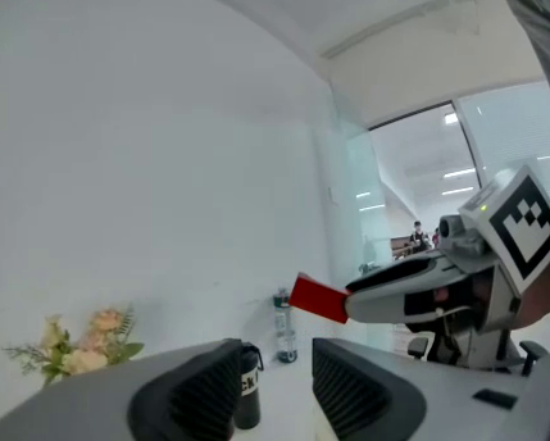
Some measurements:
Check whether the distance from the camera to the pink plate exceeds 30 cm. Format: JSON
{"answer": null}
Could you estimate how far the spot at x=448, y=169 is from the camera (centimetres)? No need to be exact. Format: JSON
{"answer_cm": 329}
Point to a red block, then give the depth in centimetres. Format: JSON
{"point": [316, 298], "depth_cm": 17}
